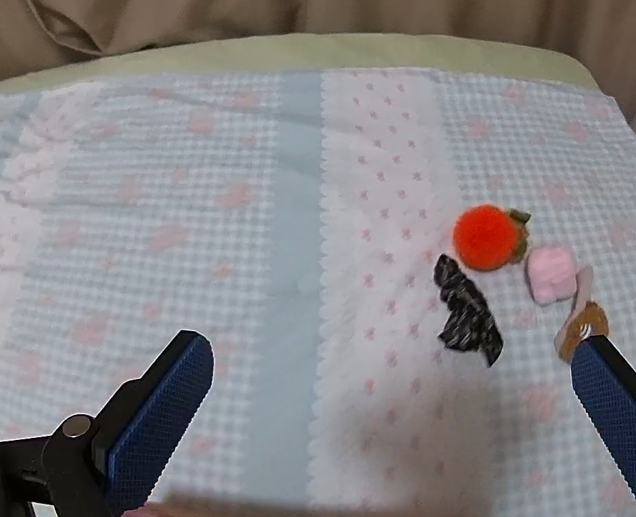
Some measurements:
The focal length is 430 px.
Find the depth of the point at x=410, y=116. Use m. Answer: approximately 0.638m
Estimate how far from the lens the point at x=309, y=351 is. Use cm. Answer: approximately 46.3cm
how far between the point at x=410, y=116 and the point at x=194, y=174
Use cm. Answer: approximately 34.5cm
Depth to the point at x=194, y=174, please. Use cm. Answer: approximately 59.3cm
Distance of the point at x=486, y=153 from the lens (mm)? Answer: approximately 600mm
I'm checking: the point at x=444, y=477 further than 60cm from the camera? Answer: nope
